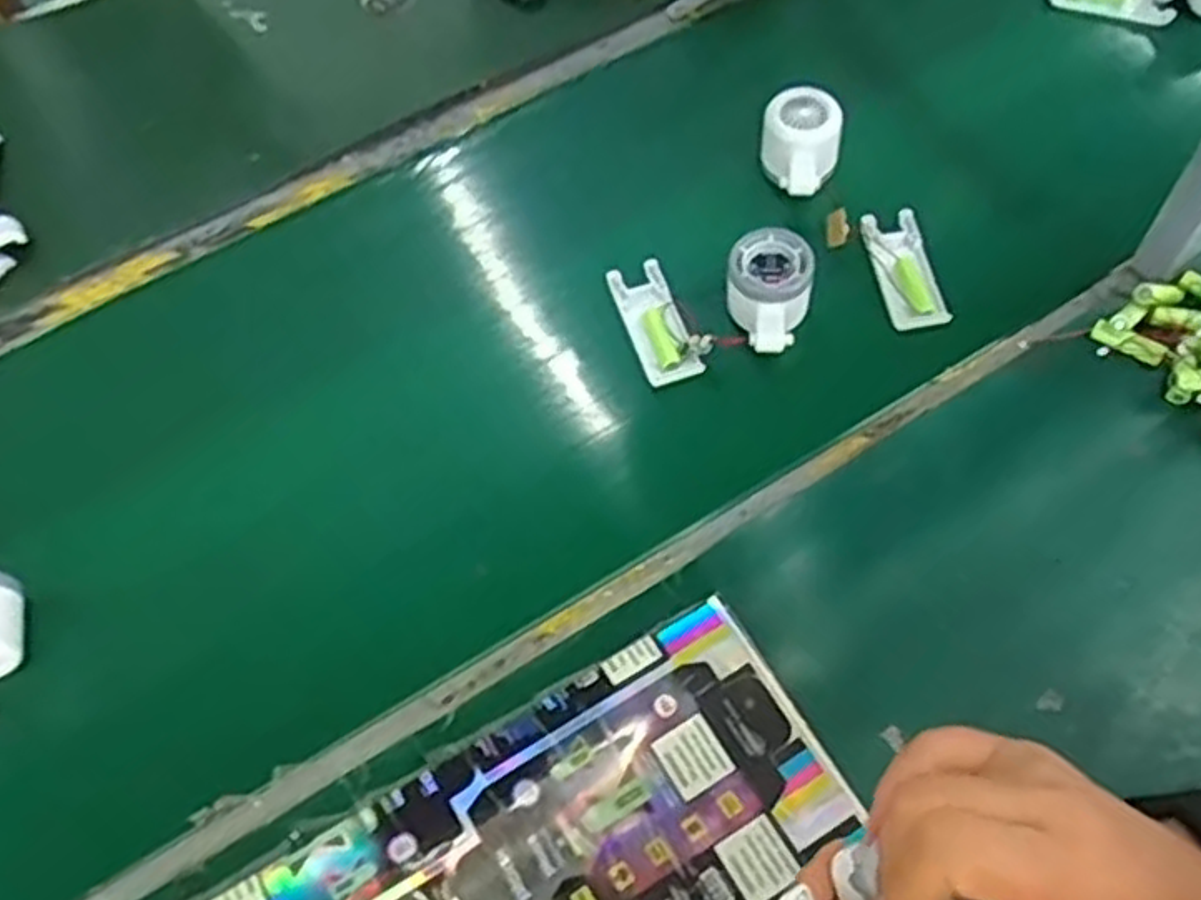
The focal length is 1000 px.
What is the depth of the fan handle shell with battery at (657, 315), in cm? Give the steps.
Endpoints: (645, 260), (695, 377)
True span ≈ 9.2 cm
Span in pixels = √((695 − 645)² + (377 − 260)²) = 127 px
Depth = focal length × true span ÷ span in pixels = 1000 × 9.2 ÷ 127 = 72.4 cm
